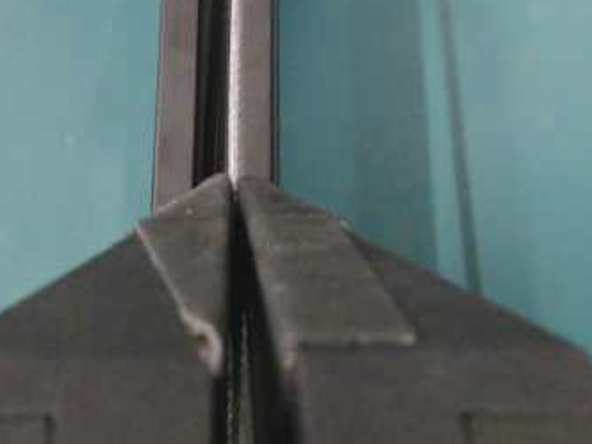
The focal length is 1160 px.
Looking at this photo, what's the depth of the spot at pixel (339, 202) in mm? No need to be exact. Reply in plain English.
Seen from the camera, the spot at pixel (339, 202) lies at a depth of 224 millimeters.

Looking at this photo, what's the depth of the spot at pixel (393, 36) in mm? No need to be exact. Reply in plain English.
Seen from the camera, the spot at pixel (393, 36) lies at a depth of 239 millimeters.

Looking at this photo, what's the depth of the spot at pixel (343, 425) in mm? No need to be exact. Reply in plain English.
Seen from the camera, the spot at pixel (343, 425) lies at a depth of 85 millimeters.

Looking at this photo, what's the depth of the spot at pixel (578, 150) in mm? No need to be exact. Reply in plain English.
Seen from the camera, the spot at pixel (578, 150) lies at a depth of 226 millimeters.

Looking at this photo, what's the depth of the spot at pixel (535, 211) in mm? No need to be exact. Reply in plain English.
Seen from the camera, the spot at pixel (535, 211) lies at a depth of 222 millimeters.

